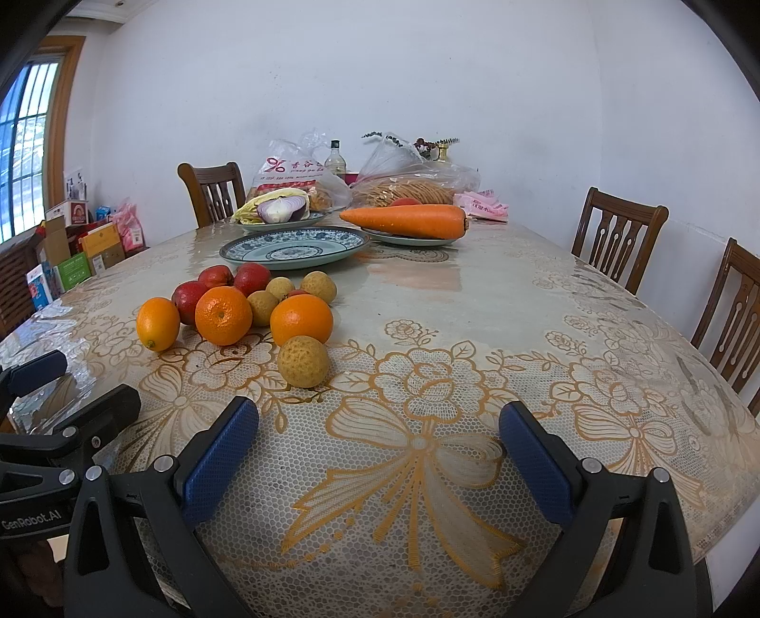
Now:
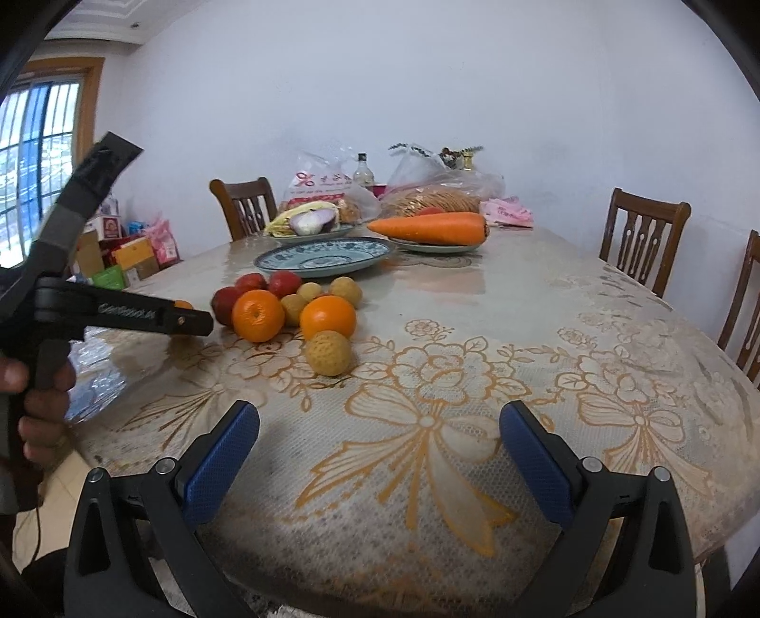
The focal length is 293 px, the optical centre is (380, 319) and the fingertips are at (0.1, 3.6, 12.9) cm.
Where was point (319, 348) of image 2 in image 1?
[294, 357]
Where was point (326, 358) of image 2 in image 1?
[301, 368]
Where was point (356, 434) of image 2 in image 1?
[341, 460]
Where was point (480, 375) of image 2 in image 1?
[472, 386]
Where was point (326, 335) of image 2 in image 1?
[301, 341]
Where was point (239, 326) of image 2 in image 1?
[202, 327]
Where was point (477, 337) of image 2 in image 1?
[464, 342]
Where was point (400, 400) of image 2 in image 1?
[387, 417]
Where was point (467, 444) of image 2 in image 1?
[465, 468]
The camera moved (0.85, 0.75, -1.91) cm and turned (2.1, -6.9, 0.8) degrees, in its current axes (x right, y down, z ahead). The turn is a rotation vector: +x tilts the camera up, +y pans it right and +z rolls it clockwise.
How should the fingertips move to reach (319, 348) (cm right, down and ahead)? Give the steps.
Same point in image 1: (294, 357)
Lens distortion: small
Without the rotation = (294, 357) rotated by (-2.1, 6.9, -0.8) degrees = (331, 368)
Disparity in y = 368 - 348 = 20 px
Pixels from centre = 368 - 319 = 49 px
Depth = (focal length * move down - pixels from centre * move ahead) / disparity = (293 * 0.75 - 49 * (-1.91)) / 20 = (219.75 - (-93.59)) / 20 = 313.34 / 20 = 15.7 cm
Right of the camera = (x - centre x) * depth / focal length = (319 - 380) * 15.7 / 293 = -3.3 cm
Down from the camera = (y - centre y) * depth / focal length = (348 - 319) * 15.7 / 293 = 1.6 cm
Offset = (right, down, depth) - fingertips = (-3.3, 1.6, 15.7) - (0.1, 3.6, 12.9) = (-3.4, -2.0, 2.8) cm
If I closed now, would that point be between the fingertips? no
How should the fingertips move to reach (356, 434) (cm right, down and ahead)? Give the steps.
Same point in image 1: (341, 460)
Lens distortion: too large to triangulate
Estimated depth ~ 11.8 cm
Right of the camera ~ -1.1 cm
Down from the camera ~ 4.9 cm
Offset = (right, down, depth) - fingertips = (-1.1, 4.9, 11.8) - (0.1, 3.6, 12.9) = (-1.2, 1.3, -1.1) cm
If I closed now, would that point be between the fingertips? yes
